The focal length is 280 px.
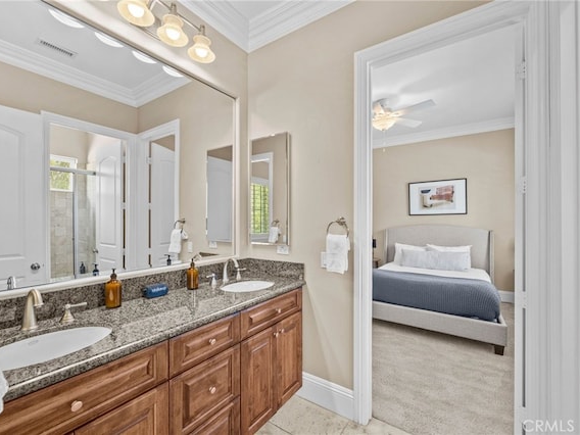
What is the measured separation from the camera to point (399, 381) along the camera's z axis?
7.56 feet

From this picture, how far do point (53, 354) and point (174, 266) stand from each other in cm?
83

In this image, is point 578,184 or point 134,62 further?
point 134,62

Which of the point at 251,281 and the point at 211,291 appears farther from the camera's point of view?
the point at 251,281

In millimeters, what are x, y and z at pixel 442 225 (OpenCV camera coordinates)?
(2622, 134, 4840)

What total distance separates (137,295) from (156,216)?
0.50 meters

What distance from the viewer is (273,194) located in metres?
2.26

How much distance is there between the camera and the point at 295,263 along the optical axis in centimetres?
214

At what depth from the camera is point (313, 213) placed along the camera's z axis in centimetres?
207

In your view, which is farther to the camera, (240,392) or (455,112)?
(455,112)

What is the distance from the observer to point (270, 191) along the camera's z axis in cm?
227

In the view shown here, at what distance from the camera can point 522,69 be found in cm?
141

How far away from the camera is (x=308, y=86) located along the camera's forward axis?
208cm

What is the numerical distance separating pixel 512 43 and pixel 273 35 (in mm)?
2048

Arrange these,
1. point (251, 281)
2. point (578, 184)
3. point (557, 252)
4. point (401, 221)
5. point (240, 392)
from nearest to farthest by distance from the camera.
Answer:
point (578, 184) → point (557, 252) → point (240, 392) → point (251, 281) → point (401, 221)

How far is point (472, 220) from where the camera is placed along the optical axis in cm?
463

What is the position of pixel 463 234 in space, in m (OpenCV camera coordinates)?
(2.85, 0.28, 4.64)

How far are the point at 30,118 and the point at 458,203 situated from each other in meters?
5.32

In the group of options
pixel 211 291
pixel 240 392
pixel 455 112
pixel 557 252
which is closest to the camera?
pixel 557 252

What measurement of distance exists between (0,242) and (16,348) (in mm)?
487

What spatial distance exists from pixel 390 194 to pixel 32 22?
517 centimetres

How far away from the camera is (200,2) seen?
193 cm

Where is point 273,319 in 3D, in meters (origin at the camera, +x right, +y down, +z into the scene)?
(-0.11, 0.65, 1.77)
